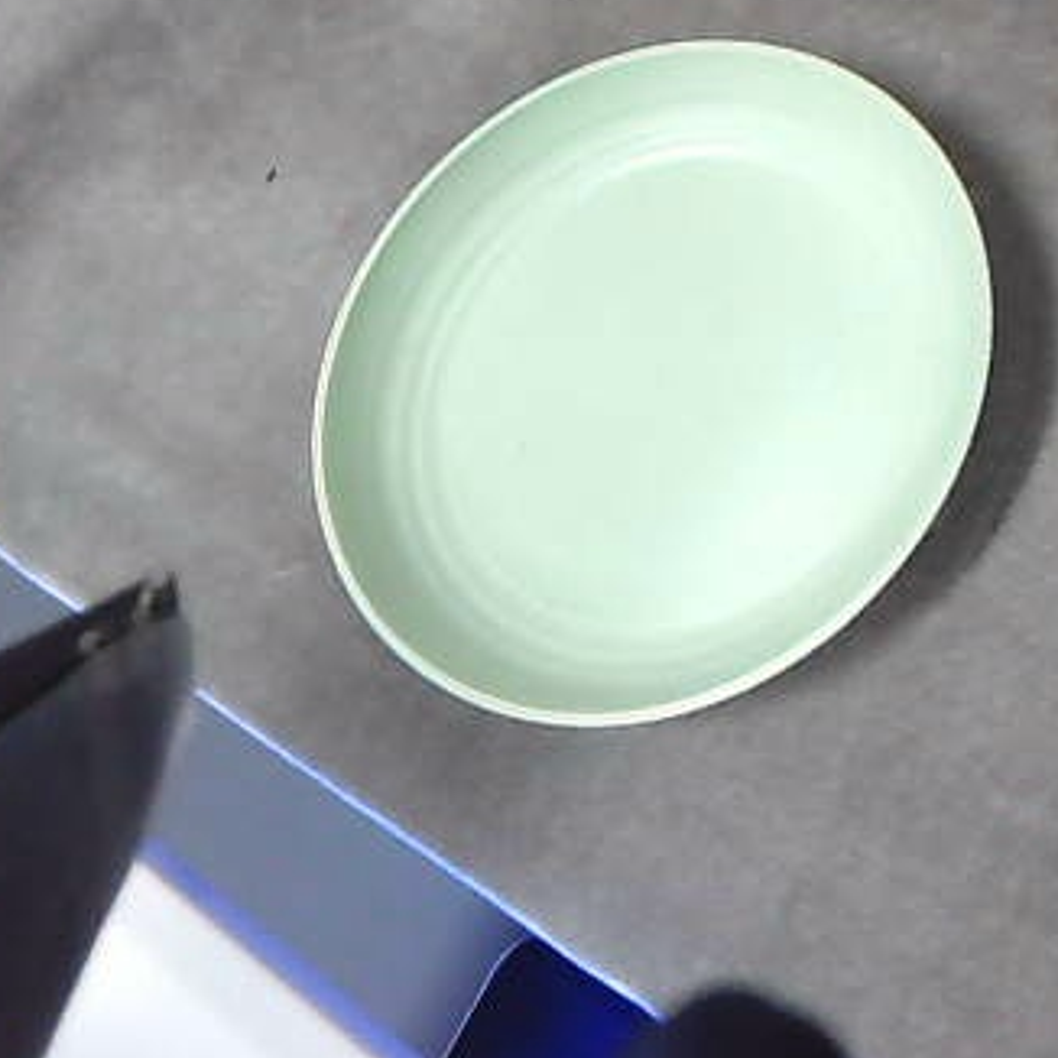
Input: For this image, determine the depth of the plate. Use cm.
Output: 40.9
Input: the plate, width
Use cm.
Output: 19.8
